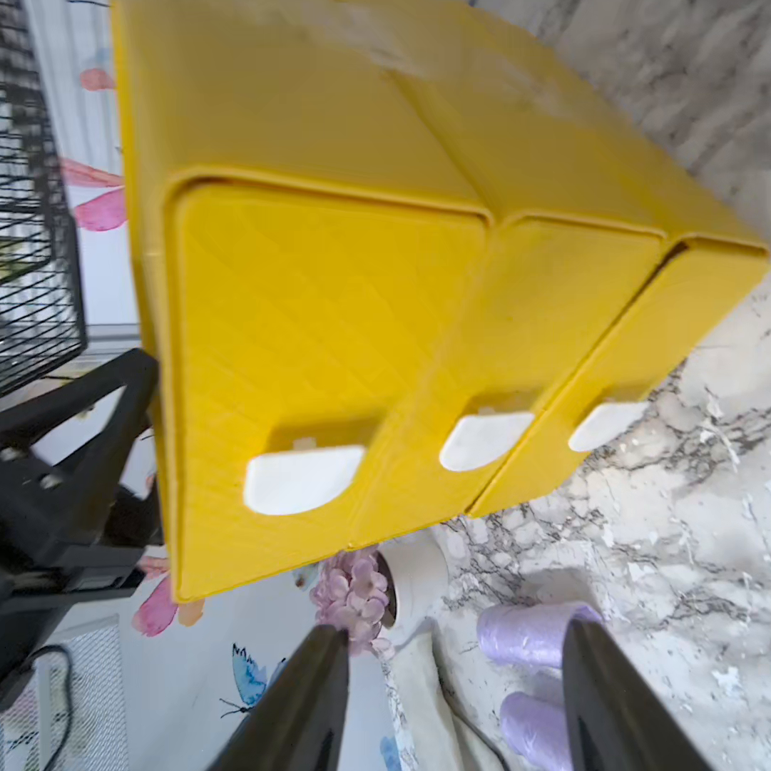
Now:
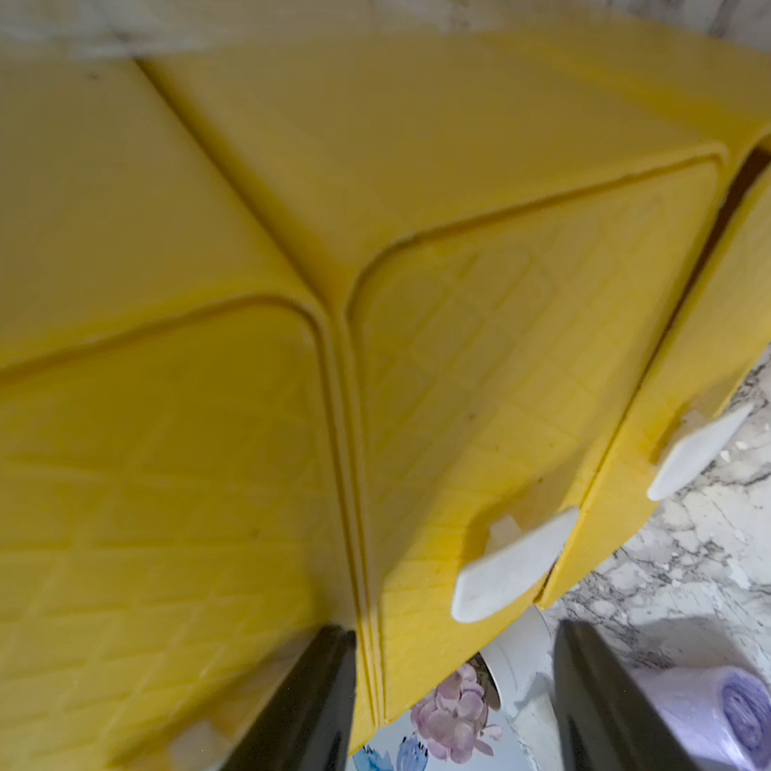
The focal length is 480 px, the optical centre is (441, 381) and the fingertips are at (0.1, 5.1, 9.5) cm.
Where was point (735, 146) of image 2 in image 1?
[671, 235]
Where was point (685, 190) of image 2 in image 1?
[641, 247]
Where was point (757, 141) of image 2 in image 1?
[683, 238]
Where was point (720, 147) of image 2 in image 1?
[663, 233]
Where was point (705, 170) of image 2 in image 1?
[653, 241]
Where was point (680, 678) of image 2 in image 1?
[542, 610]
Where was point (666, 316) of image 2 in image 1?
[615, 316]
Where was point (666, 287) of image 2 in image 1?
[620, 297]
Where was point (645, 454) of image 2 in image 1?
[574, 415]
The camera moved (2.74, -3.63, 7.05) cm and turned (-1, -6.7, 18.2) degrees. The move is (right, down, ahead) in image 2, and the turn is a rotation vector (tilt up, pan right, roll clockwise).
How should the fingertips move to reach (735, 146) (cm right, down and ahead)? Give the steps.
In image 1: (671, 235)
Lens distortion: small, but non-square pixels can throw off triangulation
Depth ≈ 8.1 cm
Right of the camera ≈ 5.0 cm
Down from the camera ≈ -3.7 cm
Offset = (right, down, depth) − fingertips = (5.0, -3.7, 8.1) − (0.1, 5.1, 9.5) = (4.9, -8.8, -1.4) cm
Between the fingers? no
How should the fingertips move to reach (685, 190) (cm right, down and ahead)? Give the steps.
In image 1: (641, 247)
Lens distortion: small, but non-square pixels can throw off triangulation
Depth ≈ 7.7 cm
Right of the camera ≈ 3.9 cm
Down from the camera ≈ -2.9 cm
Offset = (right, down, depth) − fingertips = (3.9, -2.9, 7.7) − (0.1, 5.1, 9.5) = (3.8, -8.0, -1.8) cm
Between the fingers? no
